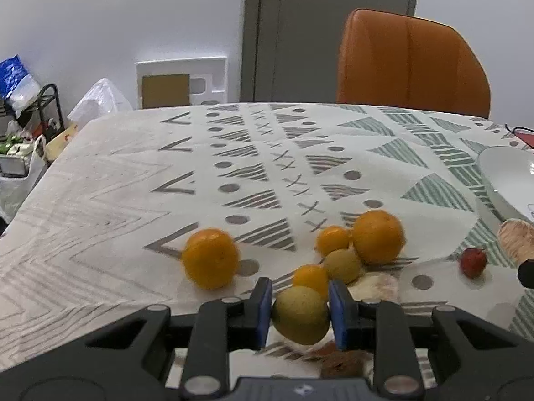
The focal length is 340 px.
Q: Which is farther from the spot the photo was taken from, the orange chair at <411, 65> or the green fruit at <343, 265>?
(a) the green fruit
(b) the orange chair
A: b
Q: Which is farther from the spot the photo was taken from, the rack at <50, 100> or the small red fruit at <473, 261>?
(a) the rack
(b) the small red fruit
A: a
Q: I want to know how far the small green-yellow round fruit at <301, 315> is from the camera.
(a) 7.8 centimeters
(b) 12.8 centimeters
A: b
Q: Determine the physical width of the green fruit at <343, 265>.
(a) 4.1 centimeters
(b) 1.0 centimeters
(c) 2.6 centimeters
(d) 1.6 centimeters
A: c
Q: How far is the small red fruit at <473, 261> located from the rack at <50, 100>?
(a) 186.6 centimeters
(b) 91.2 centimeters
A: a
